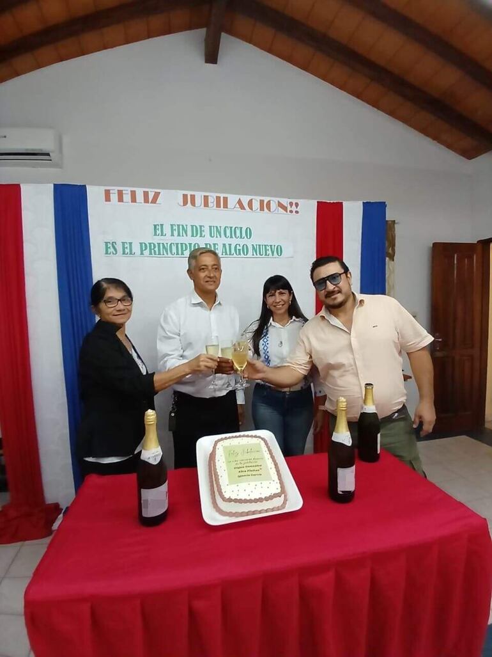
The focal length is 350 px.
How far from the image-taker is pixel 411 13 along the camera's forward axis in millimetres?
2627

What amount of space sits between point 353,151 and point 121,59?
2.37 meters

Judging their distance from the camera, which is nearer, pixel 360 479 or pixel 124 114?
pixel 360 479

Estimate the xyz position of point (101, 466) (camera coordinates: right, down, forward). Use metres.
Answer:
(-0.69, 0.66, 1.69)

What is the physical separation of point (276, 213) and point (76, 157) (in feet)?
6.13

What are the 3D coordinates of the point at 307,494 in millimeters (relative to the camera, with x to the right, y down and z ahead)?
(198, 533, 1128)

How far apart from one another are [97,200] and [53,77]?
153cm

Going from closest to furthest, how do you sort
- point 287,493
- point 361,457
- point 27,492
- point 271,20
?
point 287,493 → point 361,457 → point 27,492 → point 271,20

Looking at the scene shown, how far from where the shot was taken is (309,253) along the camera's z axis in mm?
2842

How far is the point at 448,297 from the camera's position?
4.02 metres

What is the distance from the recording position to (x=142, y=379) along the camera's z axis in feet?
5.16

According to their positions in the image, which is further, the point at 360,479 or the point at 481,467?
the point at 481,467

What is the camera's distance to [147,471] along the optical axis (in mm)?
1010

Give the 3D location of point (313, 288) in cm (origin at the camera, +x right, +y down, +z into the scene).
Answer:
(55, -33, 288)

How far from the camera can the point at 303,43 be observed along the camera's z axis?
3107 mm

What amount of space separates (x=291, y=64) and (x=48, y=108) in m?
2.31

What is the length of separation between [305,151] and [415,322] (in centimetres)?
250

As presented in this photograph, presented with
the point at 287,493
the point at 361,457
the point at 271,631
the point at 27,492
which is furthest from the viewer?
the point at 27,492

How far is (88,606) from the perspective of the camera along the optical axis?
76cm

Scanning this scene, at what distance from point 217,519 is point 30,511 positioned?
87.7 inches

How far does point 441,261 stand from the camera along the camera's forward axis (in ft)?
12.9

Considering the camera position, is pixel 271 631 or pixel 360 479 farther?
pixel 360 479

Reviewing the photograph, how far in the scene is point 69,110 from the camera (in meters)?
3.07
